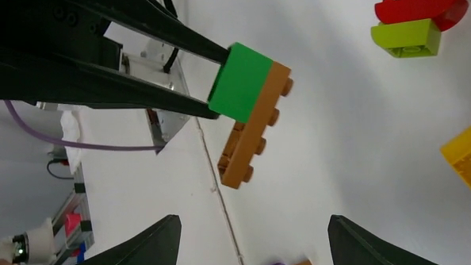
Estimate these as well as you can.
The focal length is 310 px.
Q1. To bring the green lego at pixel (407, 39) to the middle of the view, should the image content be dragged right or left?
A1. Left.

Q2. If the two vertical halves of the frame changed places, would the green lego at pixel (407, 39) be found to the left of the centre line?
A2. Yes.

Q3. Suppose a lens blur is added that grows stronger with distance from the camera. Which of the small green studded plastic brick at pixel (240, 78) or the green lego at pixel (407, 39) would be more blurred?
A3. The green lego.

